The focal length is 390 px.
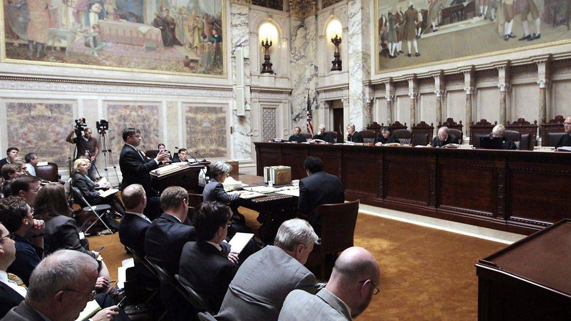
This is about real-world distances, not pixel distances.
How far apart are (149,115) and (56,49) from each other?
273 cm

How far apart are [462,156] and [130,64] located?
900 cm

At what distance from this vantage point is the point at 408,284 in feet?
12.9

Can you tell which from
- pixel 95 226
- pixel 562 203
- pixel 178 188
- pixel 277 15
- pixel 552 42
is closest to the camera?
pixel 178 188

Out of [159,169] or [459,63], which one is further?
[459,63]

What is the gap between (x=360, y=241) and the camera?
5.47m

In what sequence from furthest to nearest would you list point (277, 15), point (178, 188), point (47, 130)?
point (277, 15) → point (47, 130) → point (178, 188)

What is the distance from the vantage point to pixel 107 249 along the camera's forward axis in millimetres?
5413

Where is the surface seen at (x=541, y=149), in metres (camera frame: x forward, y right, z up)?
(5.79, 3.81, 0.16)

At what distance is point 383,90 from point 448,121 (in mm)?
2648

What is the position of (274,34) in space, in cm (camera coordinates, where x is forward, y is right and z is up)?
(1395, -38, 442)

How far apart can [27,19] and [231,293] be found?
10.3 meters

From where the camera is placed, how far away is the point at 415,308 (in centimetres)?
343

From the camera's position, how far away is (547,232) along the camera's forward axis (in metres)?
2.48

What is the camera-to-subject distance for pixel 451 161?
5.98 meters

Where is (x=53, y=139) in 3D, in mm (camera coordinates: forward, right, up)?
(9884, -5749, 513)

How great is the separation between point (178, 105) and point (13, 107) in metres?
4.05

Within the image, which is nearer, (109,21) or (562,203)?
(562,203)

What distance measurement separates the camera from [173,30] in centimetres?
1162

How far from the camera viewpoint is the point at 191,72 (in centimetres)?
1201

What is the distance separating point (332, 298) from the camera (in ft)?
4.93

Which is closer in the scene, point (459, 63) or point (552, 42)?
point (552, 42)

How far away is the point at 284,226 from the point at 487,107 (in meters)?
9.23
